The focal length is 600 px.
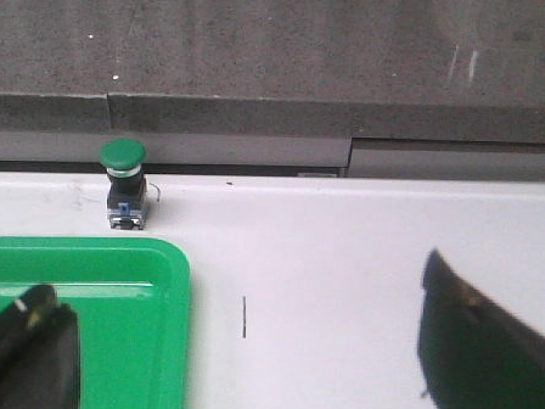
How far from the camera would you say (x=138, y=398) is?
0.411 metres

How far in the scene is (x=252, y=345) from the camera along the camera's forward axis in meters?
0.452

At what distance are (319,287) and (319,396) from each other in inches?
3.71

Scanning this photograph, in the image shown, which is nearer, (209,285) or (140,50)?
(209,285)

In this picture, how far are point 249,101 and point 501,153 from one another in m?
0.252

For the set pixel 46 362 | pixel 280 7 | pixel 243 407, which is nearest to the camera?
pixel 46 362

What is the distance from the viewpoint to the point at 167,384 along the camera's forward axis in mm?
391

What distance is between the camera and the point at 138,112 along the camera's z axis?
530 mm

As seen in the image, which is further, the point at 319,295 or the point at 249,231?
the point at 249,231

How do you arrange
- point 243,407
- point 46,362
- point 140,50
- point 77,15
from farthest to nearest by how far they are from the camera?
point 77,15
point 140,50
point 243,407
point 46,362

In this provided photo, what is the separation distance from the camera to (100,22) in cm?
61.9

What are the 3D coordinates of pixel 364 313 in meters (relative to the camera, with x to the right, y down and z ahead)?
(0.071, 0.084, 0.481)

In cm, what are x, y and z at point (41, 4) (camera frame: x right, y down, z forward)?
(-25.8, -22.3, 64.4)

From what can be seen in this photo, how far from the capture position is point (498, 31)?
2.162 ft

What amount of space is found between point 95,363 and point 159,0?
1.389ft

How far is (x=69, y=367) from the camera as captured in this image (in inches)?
4.39

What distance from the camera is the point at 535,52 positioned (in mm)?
624

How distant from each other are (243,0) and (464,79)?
26.8 cm

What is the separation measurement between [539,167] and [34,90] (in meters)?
0.484

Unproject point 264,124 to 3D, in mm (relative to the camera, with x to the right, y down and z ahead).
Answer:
(-7, -73, 545)

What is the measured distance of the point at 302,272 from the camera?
1.663 feet

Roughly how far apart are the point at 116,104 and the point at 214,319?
20.9 centimetres

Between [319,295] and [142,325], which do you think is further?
[319,295]
